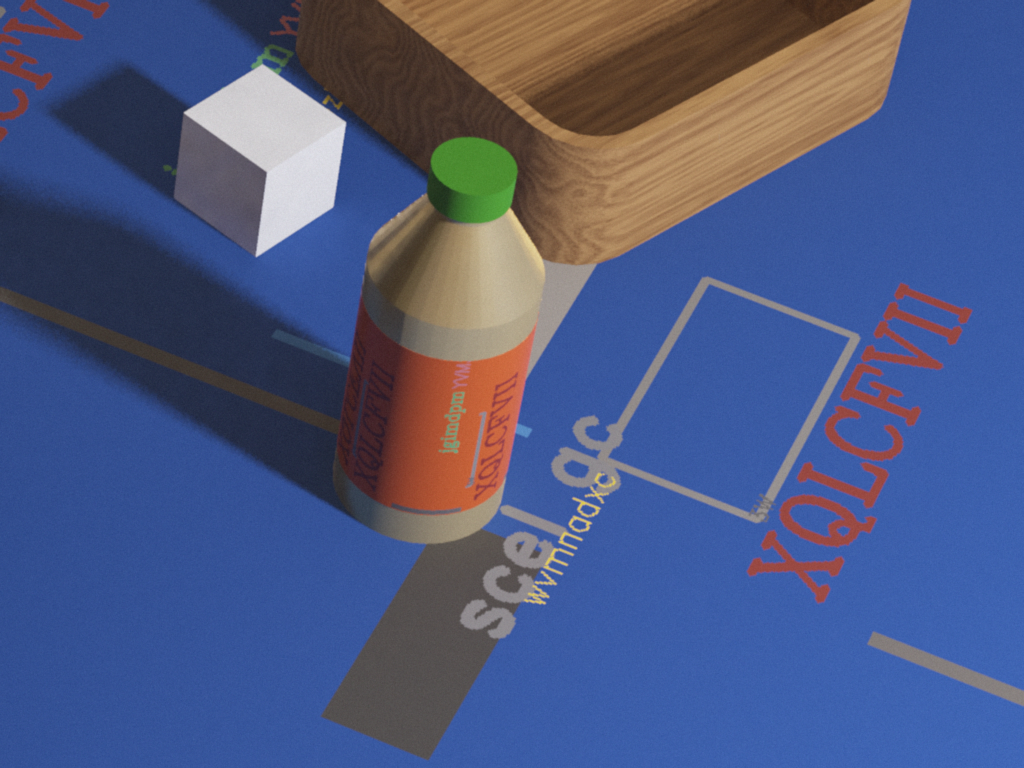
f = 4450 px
Check: the cube at pixel [259, 160] nearer than 3 feet to camera? True or false?
false
Report the depth value at the point at [55, 354].
~5.4 feet
Could you estimate how far the bottle at pixel [440, 353] is from the camera?
~5.1 feet
Would you say the point at [979, 246] lies more than 3 feet from where the camera is? True or false?
true
Based on this photo, what's the distance between the bottle at pixel [440, 353] and the cube at pixel [259, 160]?
~0.6 feet
Please give distance of the point at [949, 550] from the point at [826, 51].
~0.7 feet
How far is the point at [949, 550] from me, looking through this camera?
~5.4 feet
Depth to the point at [640, 194], please.
~5.7 feet
